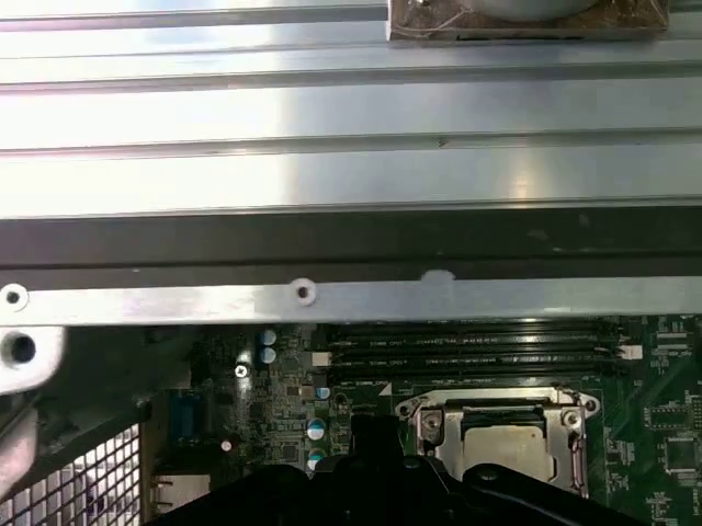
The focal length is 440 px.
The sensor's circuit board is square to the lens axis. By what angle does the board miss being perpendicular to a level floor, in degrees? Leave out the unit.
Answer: 89
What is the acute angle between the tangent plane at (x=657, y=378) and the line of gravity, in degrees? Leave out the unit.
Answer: 87
